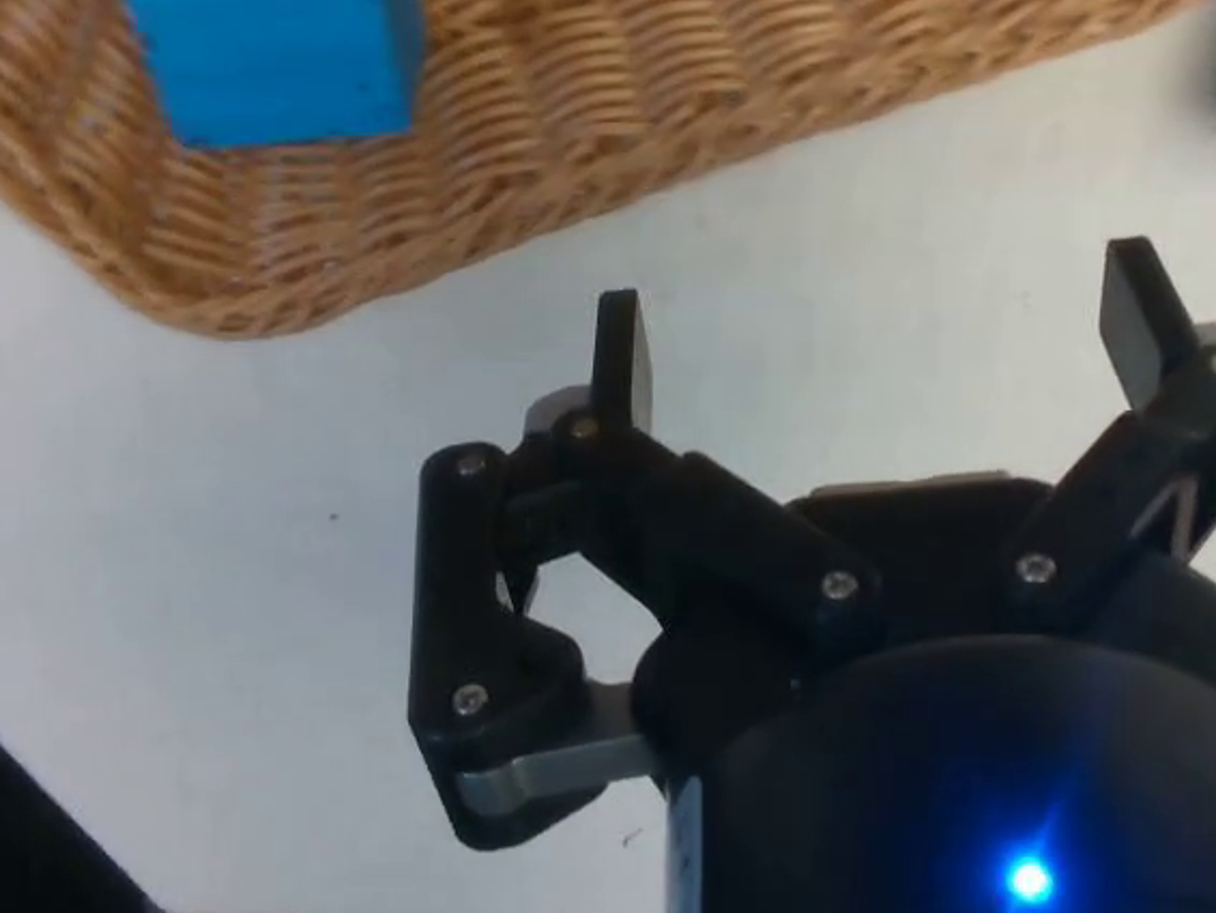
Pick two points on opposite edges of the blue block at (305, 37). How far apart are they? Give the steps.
Actual size ≈ 6.1 cm
Opposite edges: (142, 37), (424, 37)
Size in pixels = 424 − 142 = 282 px
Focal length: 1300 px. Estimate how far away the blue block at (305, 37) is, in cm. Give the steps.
Depth = focal length × actual size ÷ size in pixels = 1300 × 6.1 ÷ 282 = 28.1 cm
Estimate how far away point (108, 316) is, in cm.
39.1
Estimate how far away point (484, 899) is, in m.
0.615
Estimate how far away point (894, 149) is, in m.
0.363
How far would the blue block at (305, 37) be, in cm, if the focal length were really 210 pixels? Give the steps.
Depth = focal length × actual size ÷ size in pixels = 210 × 6.1 ÷ 282 = 4.5 cm
